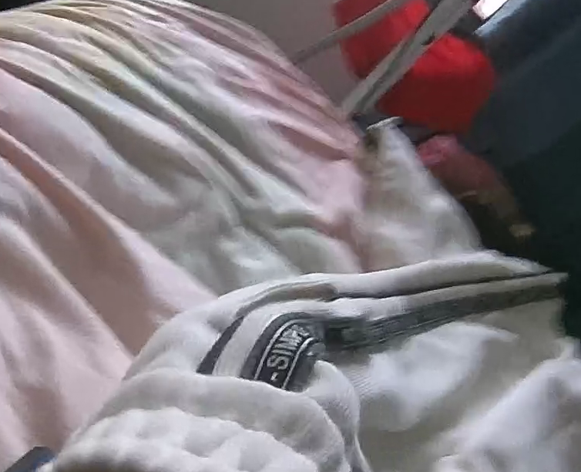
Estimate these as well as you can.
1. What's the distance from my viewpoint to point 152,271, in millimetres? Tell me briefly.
From the lens, point 152,271 is about 256mm away.
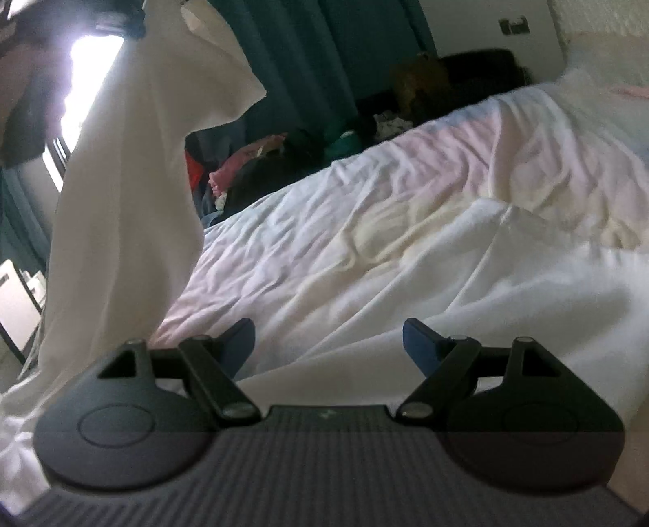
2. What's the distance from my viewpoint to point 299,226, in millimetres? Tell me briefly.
From the lens, point 299,226 is about 447mm away.
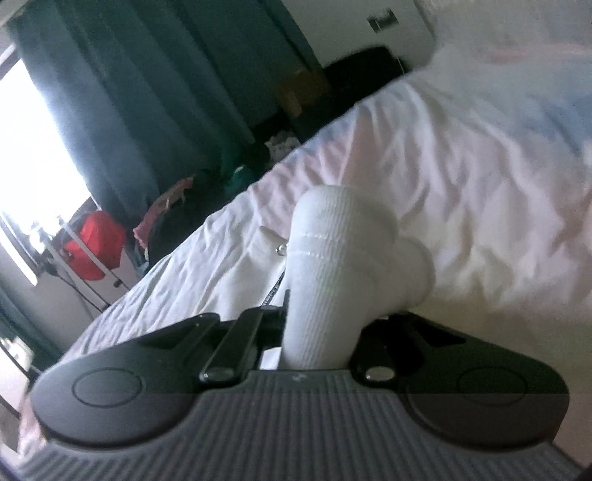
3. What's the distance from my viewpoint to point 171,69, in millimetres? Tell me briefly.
From the lens, point 171,69 is about 1179mm away.
